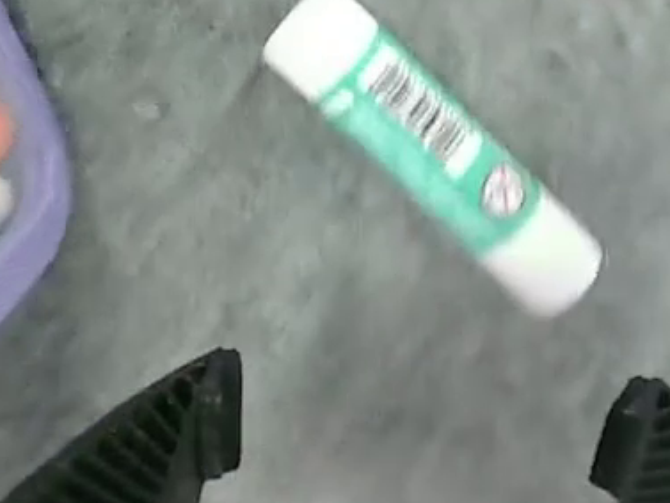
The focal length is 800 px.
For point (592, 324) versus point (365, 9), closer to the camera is point (365, 9).
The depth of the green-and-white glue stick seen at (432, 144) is 15.8 centimeters.
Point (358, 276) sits 17.6 centimeters from the camera.
